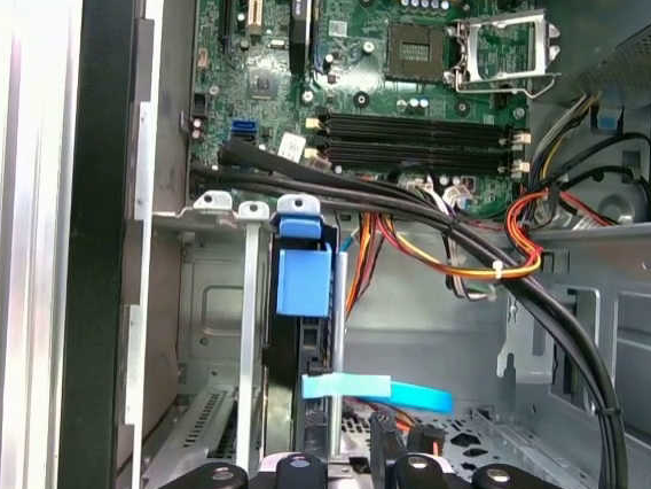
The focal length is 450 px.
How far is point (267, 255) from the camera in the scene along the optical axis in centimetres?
18.7

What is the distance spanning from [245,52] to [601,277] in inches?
10.63

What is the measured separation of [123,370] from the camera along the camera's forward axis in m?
0.164

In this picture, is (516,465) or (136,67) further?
(516,465)

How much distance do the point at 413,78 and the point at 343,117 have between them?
0.196 ft

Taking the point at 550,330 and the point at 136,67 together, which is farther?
the point at 550,330

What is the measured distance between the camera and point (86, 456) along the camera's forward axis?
0.158 m

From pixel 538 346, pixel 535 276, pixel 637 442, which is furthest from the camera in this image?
pixel 535 276

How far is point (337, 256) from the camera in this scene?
0.194 m

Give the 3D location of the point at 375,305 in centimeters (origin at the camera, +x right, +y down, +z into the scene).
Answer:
(3.8, 4.6, 34.2)

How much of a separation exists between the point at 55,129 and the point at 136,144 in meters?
0.211

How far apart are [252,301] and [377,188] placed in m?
0.113

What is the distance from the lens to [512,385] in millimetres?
342

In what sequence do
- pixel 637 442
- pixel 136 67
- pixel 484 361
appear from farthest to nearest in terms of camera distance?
1. pixel 484 361
2. pixel 637 442
3. pixel 136 67

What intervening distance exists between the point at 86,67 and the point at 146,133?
0.098ft

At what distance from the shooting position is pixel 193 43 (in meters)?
0.319

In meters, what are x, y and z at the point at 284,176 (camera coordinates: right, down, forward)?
(-0.023, -0.038, 0.257)

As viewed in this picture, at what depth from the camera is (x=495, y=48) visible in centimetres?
33.6

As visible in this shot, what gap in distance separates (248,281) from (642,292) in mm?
188

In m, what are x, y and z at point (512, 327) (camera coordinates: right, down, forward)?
(0.120, 0.053, 0.289)

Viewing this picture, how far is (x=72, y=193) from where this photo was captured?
16.0cm

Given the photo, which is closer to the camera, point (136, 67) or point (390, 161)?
point (136, 67)

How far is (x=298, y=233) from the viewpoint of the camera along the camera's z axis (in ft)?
0.588
